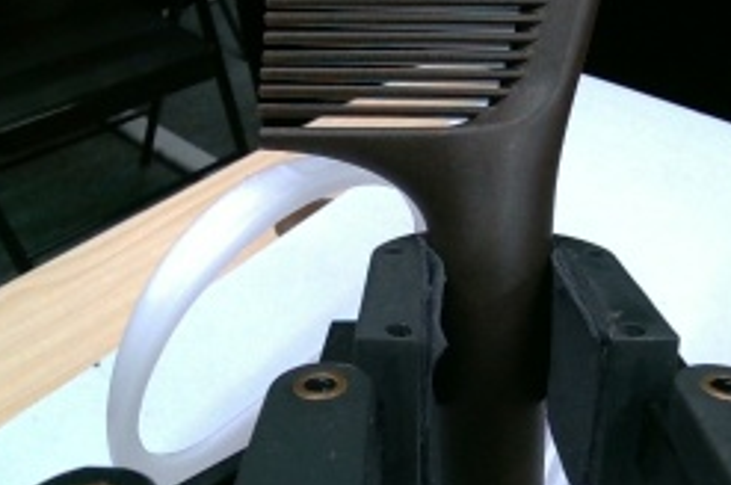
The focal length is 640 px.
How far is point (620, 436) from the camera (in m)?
0.082
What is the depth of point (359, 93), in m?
0.097
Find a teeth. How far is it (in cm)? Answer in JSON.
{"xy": [403, 16], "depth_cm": 9.5}
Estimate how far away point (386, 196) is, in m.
0.364
